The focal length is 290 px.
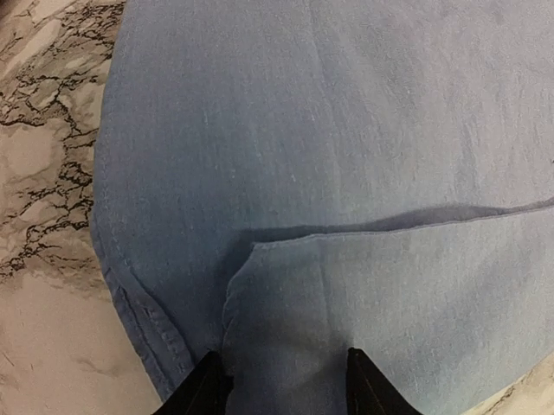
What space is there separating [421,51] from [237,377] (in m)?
0.163

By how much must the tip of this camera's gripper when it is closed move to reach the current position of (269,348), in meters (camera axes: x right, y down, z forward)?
(-0.006, -0.005, 0.004)

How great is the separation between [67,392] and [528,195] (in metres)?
0.243

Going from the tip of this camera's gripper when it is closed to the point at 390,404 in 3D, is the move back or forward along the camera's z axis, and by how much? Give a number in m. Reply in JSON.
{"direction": "back", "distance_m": 0.035}

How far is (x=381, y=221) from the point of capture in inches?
4.17

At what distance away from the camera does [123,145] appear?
9.9 cm

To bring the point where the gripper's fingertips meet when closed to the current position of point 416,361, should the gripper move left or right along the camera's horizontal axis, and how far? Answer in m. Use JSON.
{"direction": "right", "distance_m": 0.055}

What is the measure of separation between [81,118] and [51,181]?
0.029m

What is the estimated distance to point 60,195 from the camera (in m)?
0.095

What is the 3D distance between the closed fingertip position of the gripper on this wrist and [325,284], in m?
0.032

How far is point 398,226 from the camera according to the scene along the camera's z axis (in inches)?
4.19

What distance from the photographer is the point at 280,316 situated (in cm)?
9.8

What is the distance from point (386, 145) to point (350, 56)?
0.139ft

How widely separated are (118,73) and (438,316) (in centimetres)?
16.9

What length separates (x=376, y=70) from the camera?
0.366ft

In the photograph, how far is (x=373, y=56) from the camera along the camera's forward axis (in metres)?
0.112

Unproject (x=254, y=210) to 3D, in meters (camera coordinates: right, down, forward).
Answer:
(-0.010, -0.001, 0.101)

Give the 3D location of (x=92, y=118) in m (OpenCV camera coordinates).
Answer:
(-0.078, -0.039, 0.098)

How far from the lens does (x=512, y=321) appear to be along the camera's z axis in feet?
0.359

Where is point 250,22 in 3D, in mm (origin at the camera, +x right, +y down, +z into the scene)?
(-14, -83, 108)

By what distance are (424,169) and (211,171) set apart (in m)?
0.084

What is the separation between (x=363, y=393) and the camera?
70 mm
